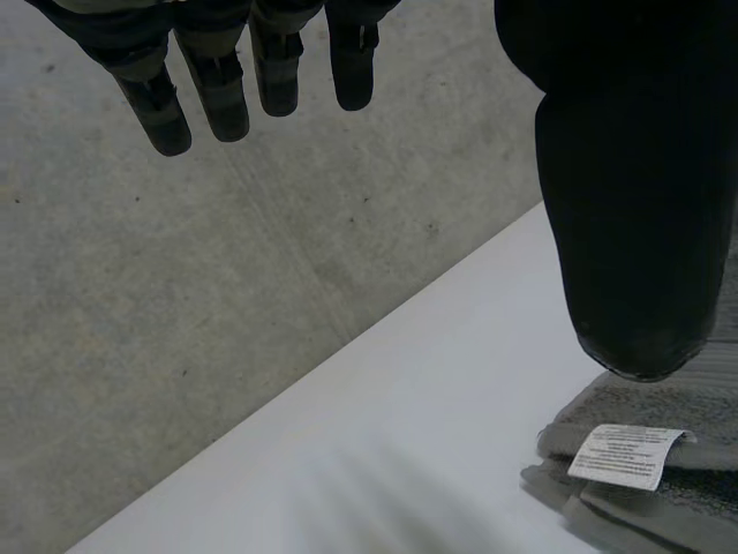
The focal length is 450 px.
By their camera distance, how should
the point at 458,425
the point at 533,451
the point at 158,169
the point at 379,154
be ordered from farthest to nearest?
the point at 379,154, the point at 158,169, the point at 458,425, the point at 533,451

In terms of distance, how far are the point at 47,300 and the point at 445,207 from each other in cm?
56.6

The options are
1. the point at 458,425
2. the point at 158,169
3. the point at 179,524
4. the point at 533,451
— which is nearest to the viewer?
the point at 533,451

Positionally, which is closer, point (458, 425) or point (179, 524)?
point (458, 425)

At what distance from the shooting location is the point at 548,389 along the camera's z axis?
0.40 m

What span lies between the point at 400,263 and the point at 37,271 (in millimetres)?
475

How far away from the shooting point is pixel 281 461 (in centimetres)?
49.7

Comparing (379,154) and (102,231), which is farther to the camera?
(379,154)

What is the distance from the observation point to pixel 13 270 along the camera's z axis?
51.0cm

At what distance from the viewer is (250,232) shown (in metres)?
0.62

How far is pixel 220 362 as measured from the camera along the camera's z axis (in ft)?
1.99

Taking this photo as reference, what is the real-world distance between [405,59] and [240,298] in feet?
1.47

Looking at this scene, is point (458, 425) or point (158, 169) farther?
point (158, 169)

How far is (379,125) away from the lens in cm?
69.2

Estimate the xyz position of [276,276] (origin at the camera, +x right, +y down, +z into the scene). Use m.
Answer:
(-0.131, -0.006, 0.634)

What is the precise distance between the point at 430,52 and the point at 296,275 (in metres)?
0.42

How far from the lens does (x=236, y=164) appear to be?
60.7 centimetres

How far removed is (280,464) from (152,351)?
0.741ft

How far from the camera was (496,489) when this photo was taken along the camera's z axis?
331 mm

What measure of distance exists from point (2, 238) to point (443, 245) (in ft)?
1.92

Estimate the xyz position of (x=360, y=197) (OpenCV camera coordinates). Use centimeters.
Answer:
(-1.5, -12.5, 68.2)

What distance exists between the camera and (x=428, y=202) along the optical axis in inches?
28.78

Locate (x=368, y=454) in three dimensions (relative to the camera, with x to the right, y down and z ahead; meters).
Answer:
(-0.002, 0.167, 0.435)
